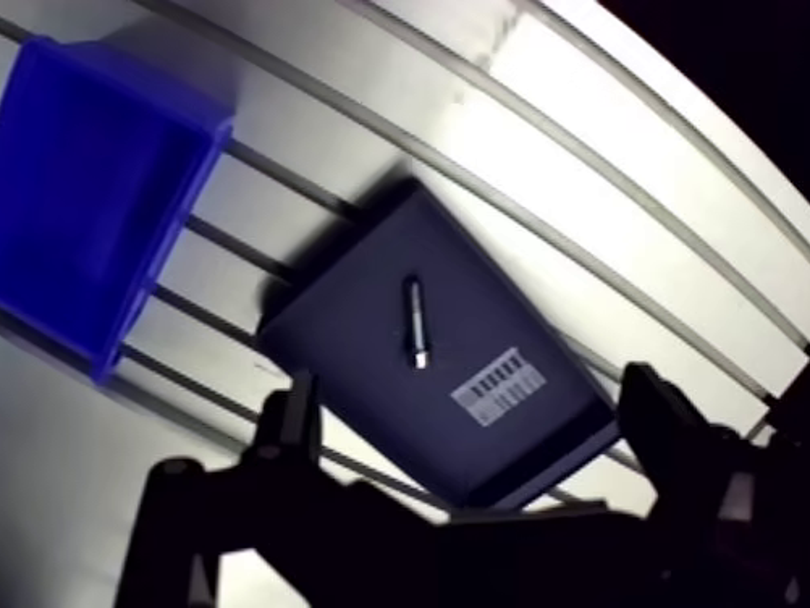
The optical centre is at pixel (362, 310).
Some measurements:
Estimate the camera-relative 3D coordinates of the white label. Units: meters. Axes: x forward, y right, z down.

(0.379, 0.085, 0.050)

